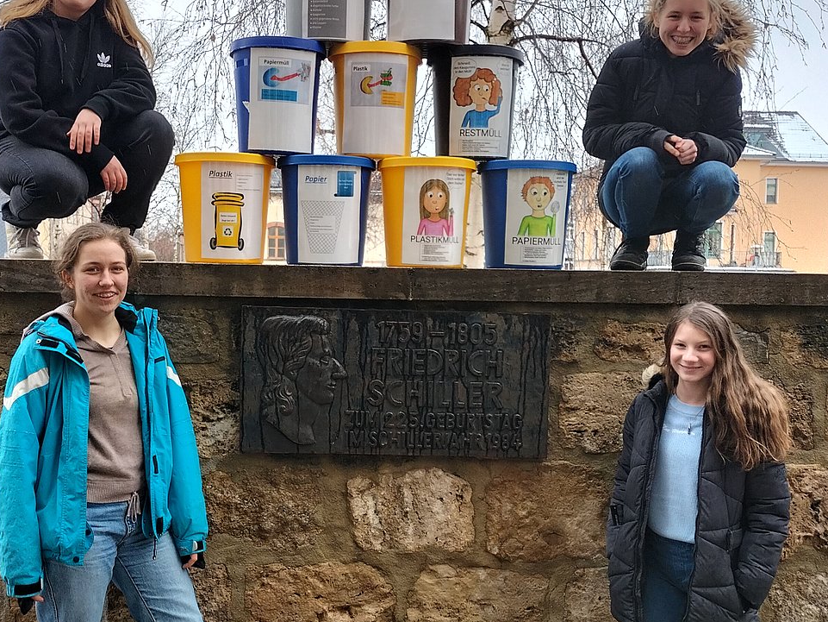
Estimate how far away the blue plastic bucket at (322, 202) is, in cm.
287.3
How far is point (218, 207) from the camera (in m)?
2.869
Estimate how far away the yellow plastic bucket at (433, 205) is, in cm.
289.3
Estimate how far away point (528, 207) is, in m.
2.967
